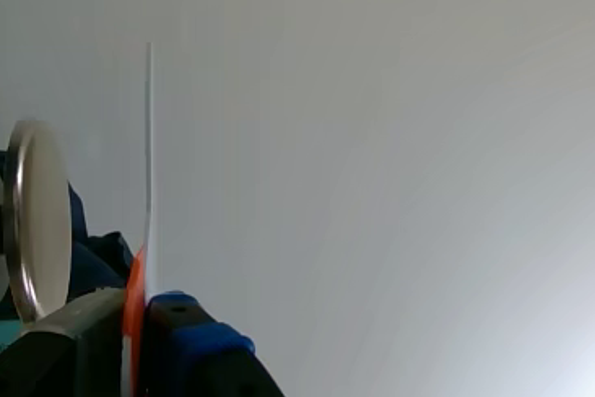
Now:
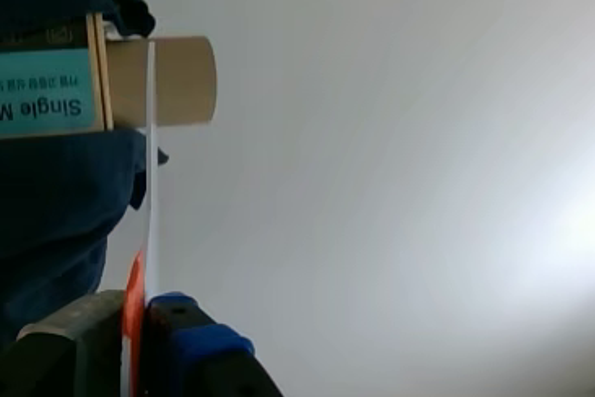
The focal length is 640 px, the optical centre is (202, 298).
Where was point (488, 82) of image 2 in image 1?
[460, 332]
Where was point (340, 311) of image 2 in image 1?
out of view
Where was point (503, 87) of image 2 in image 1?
[475, 336]
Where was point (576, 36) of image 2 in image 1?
[532, 293]
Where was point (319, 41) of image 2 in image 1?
[303, 298]
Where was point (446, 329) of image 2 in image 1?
out of view
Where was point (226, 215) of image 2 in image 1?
out of view
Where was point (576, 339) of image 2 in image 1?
out of view
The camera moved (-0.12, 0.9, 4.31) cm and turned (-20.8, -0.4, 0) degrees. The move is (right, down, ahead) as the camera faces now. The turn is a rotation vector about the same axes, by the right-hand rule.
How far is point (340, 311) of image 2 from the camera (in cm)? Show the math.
In image 1: out of view, so can't triangulate
Depth by eye ≈ 183.8 cm
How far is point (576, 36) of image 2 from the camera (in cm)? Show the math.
In image 1: (532, 293)
Lens distortion: too large to triangulate
Depth by eye ≈ 103.1 cm
